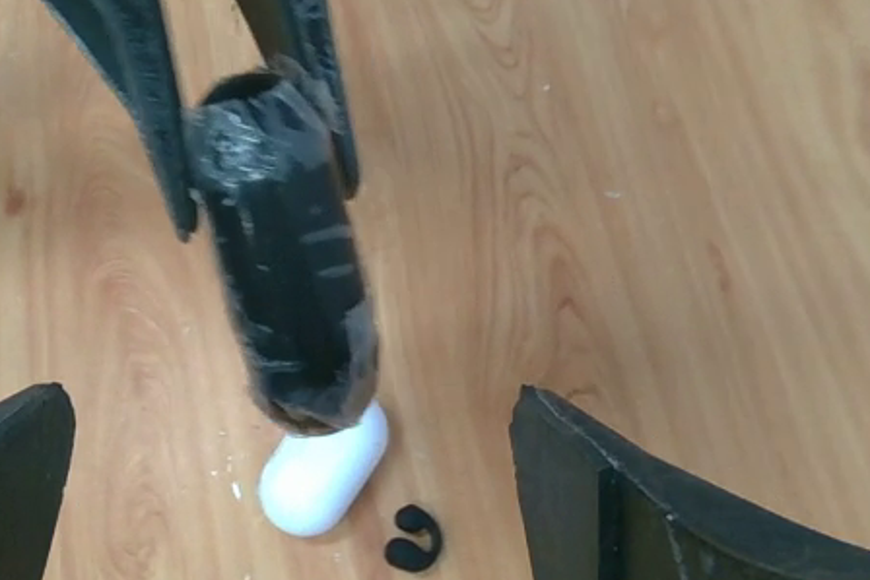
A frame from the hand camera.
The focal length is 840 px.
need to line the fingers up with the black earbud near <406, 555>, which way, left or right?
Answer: Right, no doubt.
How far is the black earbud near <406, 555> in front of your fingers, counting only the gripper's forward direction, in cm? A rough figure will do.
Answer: 6 cm or so.
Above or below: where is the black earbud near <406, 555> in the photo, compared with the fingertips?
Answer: In the photo, the black earbud near <406, 555> is below the fingertips.
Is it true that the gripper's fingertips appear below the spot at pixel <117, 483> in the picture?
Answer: No.
